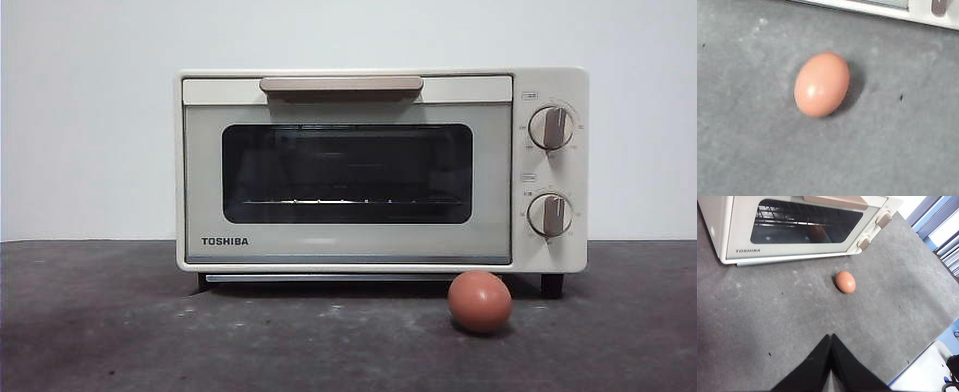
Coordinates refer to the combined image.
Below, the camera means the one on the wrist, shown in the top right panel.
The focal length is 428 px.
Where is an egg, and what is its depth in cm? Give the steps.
Location: (823, 83)
Edge pixels: (809, 115), (834, 53)
Span in pixels = sqrt((834 - 809)**2 + (115 - 53)**2) = 67 px
Physical span ~ 5.6 cm
Depth = focal length * physical span / span in pixels = 428 * 5.6 / 67 = 35.8 cm
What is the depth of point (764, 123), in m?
0.386
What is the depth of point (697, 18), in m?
0.482
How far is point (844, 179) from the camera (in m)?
0.337
